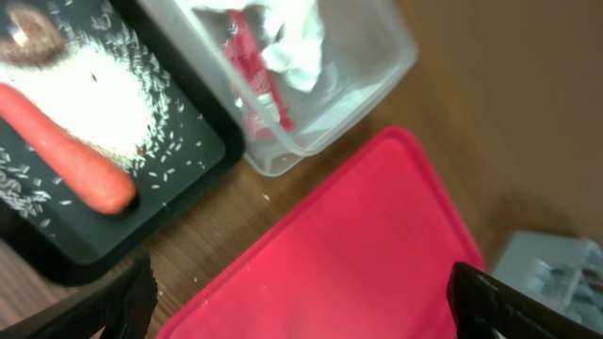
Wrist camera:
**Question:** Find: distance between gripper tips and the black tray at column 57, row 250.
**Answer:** About 24.6 cm

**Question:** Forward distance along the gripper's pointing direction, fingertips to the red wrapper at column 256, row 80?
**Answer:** About 25.1 cm

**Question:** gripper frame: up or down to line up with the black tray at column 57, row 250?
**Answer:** Down

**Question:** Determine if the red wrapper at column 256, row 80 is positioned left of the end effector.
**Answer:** Yes

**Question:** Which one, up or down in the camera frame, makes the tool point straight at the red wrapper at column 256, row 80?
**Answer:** Up

